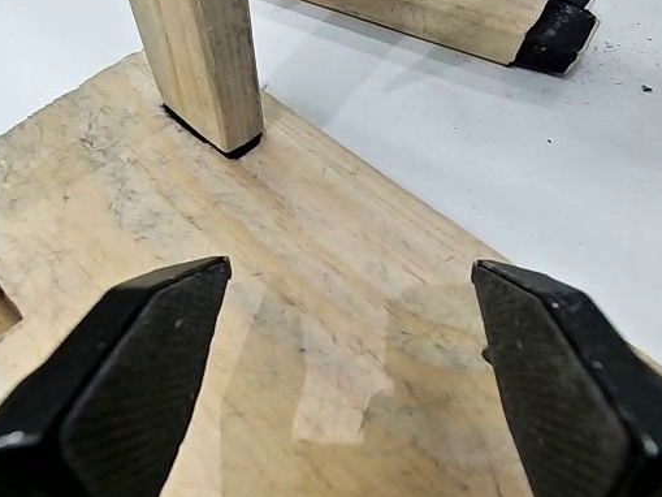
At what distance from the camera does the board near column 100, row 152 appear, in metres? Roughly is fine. I'd estimate 0.16 m.
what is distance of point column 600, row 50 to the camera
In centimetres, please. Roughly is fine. I'd estimate 21 cm.
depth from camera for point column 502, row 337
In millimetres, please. The camera is 80 mm from point column 502, row 337.
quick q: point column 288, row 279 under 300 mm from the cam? yes
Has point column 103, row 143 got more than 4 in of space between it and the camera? yes
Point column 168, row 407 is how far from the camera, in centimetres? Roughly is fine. It's about 7 cm away.
